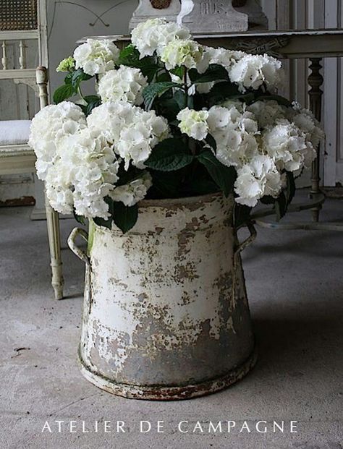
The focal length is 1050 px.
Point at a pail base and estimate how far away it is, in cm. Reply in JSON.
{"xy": [171, 390], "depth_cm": 247.9}
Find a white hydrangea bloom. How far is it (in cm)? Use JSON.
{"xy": [82, 174], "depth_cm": 231.5}
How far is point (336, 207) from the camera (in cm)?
432.0
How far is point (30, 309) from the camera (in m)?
3.073
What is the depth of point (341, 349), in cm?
273.2
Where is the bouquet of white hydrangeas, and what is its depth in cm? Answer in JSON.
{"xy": [168, 127], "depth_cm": 238.8}
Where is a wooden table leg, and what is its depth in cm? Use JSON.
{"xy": [316, 111], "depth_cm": 381.3}
